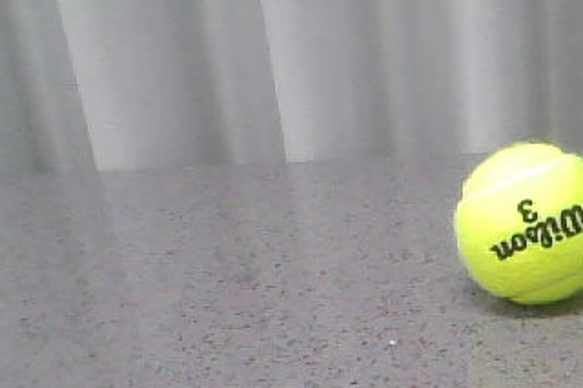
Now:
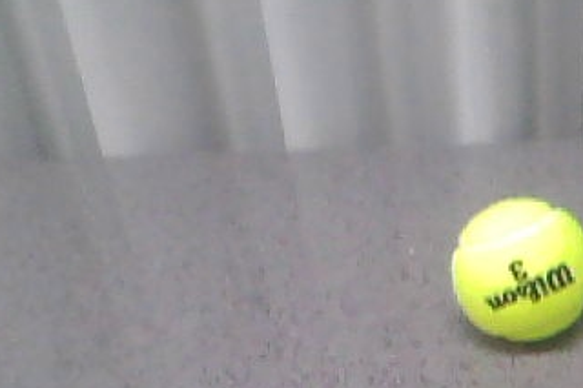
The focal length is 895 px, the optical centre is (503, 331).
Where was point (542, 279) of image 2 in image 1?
[554, 221]
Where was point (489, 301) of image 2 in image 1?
[495, 249]
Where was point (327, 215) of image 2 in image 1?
[325, 211]
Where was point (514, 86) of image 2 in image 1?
[524, 92]
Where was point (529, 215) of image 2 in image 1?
[539, 157]
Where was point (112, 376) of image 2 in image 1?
[77, 344]
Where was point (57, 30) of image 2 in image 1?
[55, 39]
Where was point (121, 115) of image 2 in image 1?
[117, 125]
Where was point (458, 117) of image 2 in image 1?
[465, 124]
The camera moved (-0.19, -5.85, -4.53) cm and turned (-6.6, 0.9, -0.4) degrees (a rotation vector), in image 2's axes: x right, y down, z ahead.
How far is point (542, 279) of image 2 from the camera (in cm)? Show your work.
Same point in image 1: (554, 221)
Lens distortion: small
Without the rotation = (554, 221) rotated by (6.6, -0.9, 0.4) degrees = (542, 115)
Parallax in y = 115 - 279 = -164 px
Pixels from centre = 115 - 331 = -216 px
Depth = (focal length × move down - pixels from centre × move ahead) / parallax = (895 × (-5.85) - (-216) × (-4.53)) / (-164) = (-5235.75 - 978.48) / (-164) = -6214.23 / (-164) = 37.9 cm
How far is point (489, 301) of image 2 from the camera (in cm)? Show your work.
Same point in image 1: (495, 249)
Lens distortion: small
Without the rotation = (495, 249) rotated by (6.6, -0.9, 0.4) degrees = (482, 143)
Parallax in y = 143 - 301 = -158 px
Pixels from centre = 143 - 331 = -188 px
Depth = (focal length × move down - pixels from centre × move ahead) / parallax = (895 × (-5.85) - (-188) × (-4.53)) / (-158) = (-5235.75 - 851.64) / (-158) = -6087.39 / (-158) = 38.5 cm
